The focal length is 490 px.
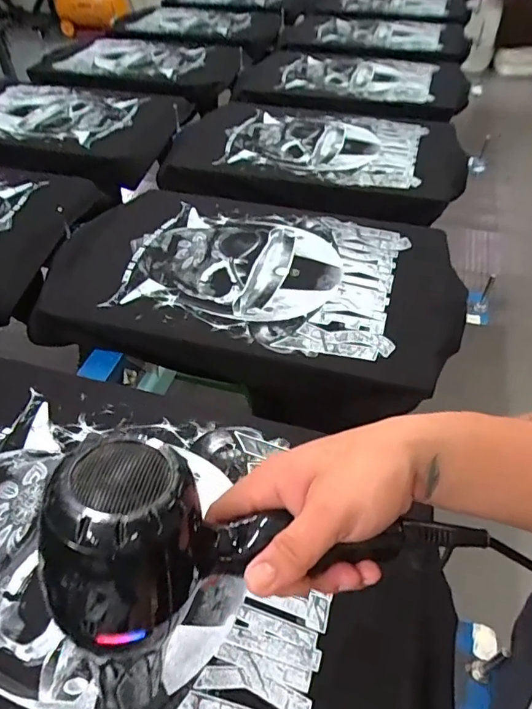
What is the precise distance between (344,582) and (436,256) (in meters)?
0.68

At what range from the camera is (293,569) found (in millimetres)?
262

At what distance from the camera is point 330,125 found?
1.22 metres

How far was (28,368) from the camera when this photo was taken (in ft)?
2.22

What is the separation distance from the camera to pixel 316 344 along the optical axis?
2.304 feet

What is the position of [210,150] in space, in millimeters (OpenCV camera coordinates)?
(-129, -472, 1131)

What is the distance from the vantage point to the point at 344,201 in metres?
1.04

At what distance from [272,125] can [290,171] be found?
0.24m

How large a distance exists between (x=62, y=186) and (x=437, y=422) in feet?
3.27

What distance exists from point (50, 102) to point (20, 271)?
28.68 inches

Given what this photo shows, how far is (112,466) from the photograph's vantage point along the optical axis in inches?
9.68

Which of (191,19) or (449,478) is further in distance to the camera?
(191,19)

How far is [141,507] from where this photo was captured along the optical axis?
0.754 feet

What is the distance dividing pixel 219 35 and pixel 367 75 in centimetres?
68.4

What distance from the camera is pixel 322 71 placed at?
58.89 inches

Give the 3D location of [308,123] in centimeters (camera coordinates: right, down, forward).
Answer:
(10.7, -58.9, 124.2)

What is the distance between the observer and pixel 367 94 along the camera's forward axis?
137.9cm

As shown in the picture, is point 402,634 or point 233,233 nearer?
point 402,634

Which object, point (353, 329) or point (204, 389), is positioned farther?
point (204, 389)

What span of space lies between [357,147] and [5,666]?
115.1 cm

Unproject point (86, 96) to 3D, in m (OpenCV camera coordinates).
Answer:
(-0.496, -0.714, 1.352)

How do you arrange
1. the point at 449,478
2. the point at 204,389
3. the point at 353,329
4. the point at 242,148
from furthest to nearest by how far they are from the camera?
1. the point at 242,148
2. the point at 204,389
3. the point at 353,329
4. the point at 449,478

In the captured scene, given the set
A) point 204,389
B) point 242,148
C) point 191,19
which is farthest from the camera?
point 191,19
